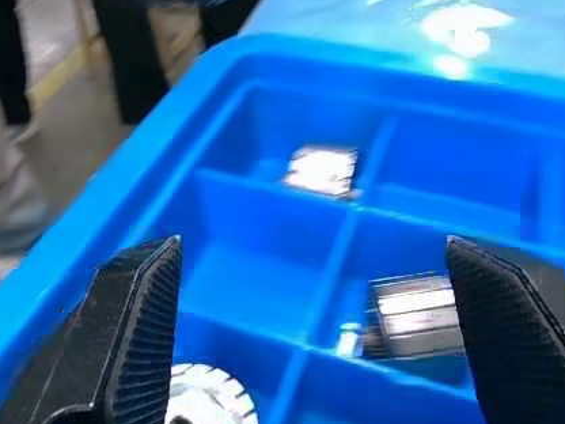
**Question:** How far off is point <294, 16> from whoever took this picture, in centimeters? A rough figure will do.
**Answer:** That's 34 cm.

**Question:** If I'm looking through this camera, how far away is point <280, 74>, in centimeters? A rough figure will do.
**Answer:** Roughly 19 cm.

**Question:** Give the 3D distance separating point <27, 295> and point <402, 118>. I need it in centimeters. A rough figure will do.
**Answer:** They're about 13 cm apart.

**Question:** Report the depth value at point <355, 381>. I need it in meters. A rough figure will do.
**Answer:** It's 0.13 m away.

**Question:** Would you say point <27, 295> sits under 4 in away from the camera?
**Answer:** no

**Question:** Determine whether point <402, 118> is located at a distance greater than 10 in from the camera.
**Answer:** no

